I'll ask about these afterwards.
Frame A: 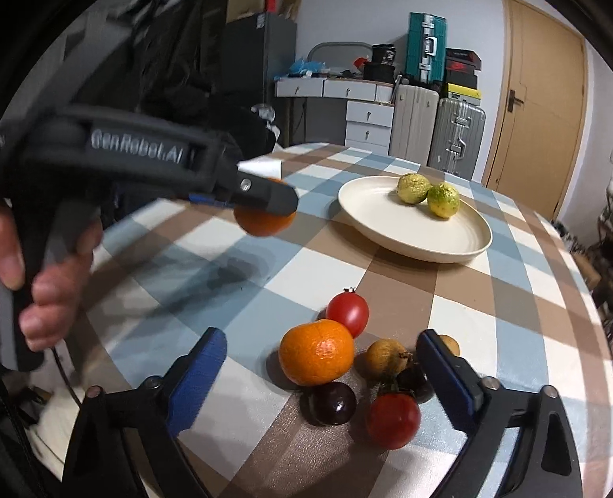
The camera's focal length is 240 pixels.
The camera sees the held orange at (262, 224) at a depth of 16 cm.
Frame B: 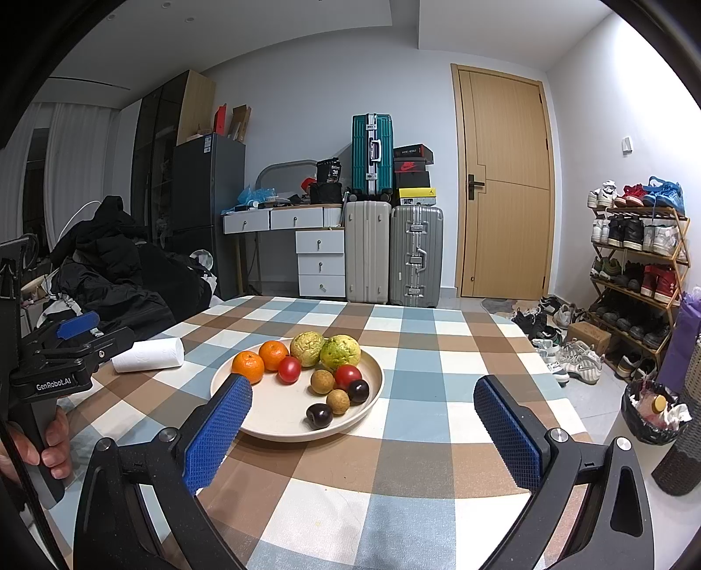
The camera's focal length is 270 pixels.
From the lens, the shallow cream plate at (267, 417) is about 27 cm away.
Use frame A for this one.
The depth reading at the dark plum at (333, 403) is 10 cm.
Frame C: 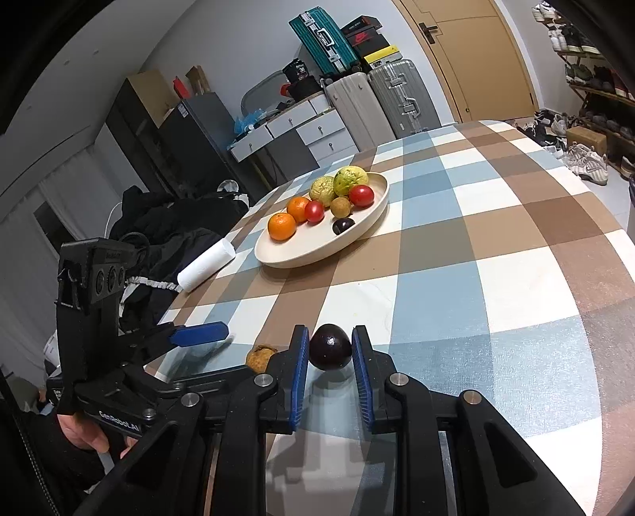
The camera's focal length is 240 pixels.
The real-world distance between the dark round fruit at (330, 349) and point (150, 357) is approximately 16 cm.
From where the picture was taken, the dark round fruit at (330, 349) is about 13 cm away.
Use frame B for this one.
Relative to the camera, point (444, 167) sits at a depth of 232 cm.
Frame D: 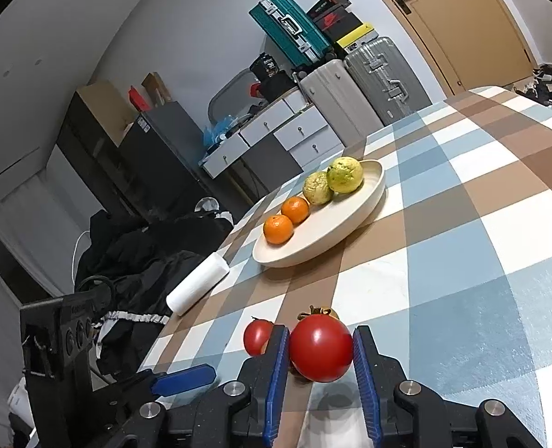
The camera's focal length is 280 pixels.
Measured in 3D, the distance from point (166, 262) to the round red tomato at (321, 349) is 86 cm.
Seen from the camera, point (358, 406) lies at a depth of 13 cm.
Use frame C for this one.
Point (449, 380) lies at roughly 12 cm from the camera.
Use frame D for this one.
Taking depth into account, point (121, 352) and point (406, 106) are 224 cm apart.
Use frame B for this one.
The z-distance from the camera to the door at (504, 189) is 227 cm.
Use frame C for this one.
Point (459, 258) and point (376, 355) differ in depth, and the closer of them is point (376, 355).
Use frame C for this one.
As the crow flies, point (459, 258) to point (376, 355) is 13 cm.
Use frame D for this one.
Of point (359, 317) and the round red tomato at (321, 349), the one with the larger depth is point (359, 317).
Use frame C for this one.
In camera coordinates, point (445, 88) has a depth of 171 cm.
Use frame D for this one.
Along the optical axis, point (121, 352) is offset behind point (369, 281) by 61 cm.
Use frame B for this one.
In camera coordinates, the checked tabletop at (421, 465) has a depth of 21 cm.
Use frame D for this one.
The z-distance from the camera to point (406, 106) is 184 cm.
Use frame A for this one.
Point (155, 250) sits 24 cm from the camera.
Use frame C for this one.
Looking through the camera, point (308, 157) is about 239 cm away.
